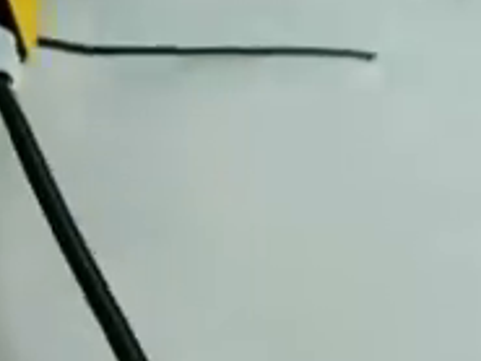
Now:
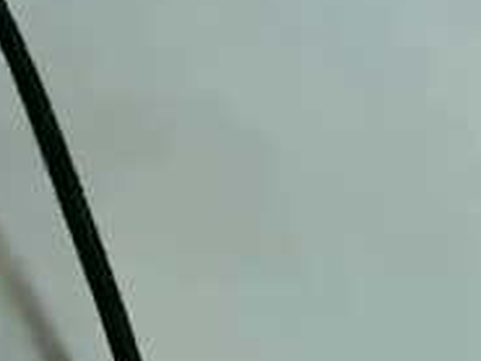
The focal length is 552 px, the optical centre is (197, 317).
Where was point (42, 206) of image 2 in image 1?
[87, 325]
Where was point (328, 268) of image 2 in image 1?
out of view
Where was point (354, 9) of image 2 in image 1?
[381, 130]
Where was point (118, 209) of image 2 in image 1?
[154, 330]
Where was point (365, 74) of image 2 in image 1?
[387, 197]
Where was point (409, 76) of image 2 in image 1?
[430, 196]
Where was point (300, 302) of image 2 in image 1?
out of view
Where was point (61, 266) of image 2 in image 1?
out of view
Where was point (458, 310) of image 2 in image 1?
out of view
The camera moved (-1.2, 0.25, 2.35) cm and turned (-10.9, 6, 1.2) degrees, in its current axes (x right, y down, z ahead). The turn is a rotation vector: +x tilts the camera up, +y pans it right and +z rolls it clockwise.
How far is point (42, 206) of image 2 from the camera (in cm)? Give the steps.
Match in image 1: (87, 325)
Lens distortion: too large to triangulate
Estimated depth: about 17.8 cm
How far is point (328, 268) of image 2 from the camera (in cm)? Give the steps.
Match in image 1: out of view, so can't triangulate
Estimated depth: about 18.4 cm
